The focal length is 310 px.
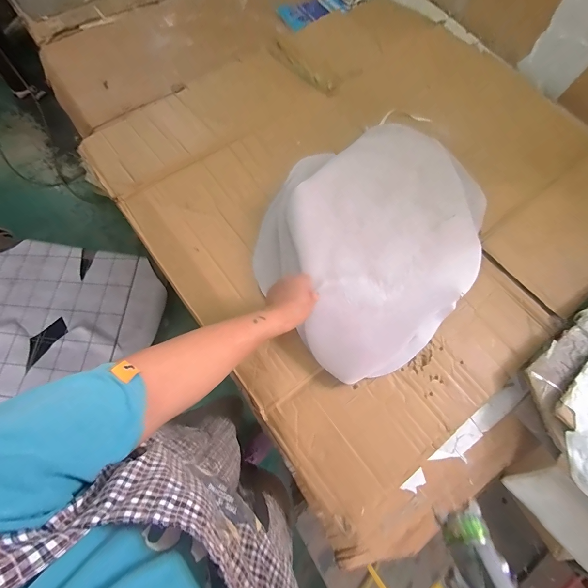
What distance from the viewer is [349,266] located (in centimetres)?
57.5

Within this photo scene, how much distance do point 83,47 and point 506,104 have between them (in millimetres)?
1169

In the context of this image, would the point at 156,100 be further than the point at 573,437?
Yes

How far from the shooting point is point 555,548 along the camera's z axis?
0.88m

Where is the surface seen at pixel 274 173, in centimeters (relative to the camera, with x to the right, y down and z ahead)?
(-4.6, -28.3, 72.4)

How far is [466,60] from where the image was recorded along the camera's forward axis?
0.82 metres

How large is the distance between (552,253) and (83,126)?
1.17 metres

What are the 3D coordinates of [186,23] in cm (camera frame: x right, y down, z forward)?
(-32.2, -81.1, 92.2)

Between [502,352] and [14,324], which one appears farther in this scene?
[14,324]

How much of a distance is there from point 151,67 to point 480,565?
1200 mm

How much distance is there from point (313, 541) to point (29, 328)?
1215 mm

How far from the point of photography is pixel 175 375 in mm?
326

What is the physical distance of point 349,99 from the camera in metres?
0.81

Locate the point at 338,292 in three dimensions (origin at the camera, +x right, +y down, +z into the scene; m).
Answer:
(0.081, -0.002, 0.557)

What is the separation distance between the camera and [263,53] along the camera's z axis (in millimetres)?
894

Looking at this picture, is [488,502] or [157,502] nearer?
[157,502]

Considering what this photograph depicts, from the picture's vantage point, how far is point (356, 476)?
524mm

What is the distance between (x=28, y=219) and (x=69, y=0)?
875mm

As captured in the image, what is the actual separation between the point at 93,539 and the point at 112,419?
0.294 ft

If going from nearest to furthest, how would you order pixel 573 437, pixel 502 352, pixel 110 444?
pixel 110 444, pixel 573 437, pixel 502 352

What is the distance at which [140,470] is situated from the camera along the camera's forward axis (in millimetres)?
238

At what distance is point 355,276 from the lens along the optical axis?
0.57 meters

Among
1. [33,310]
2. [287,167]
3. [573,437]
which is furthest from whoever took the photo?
[33,310]
